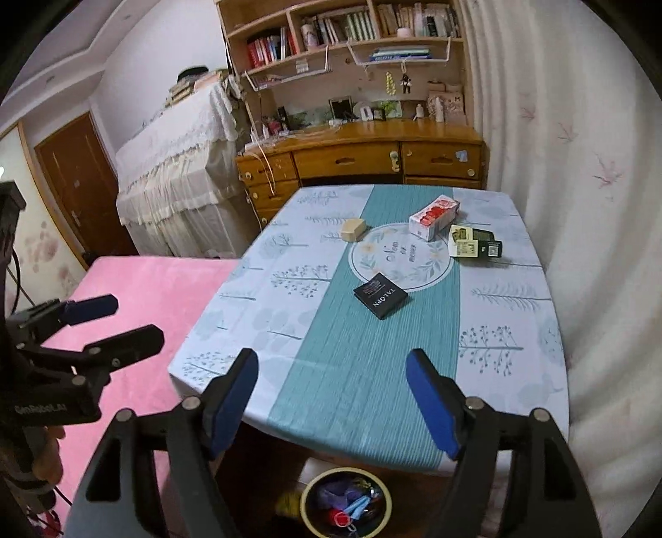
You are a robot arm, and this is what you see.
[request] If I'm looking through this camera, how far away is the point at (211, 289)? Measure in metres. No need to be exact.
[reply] ~0.71 metres.
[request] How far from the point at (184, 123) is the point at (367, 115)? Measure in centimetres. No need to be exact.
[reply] ~108 centimetres.
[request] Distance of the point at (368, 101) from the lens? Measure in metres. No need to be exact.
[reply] ~1.15 metres.
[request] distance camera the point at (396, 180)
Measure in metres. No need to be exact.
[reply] ~0.99 metres.
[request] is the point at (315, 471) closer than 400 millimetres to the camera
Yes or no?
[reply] No.
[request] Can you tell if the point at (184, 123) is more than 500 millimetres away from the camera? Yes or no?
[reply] Yes.
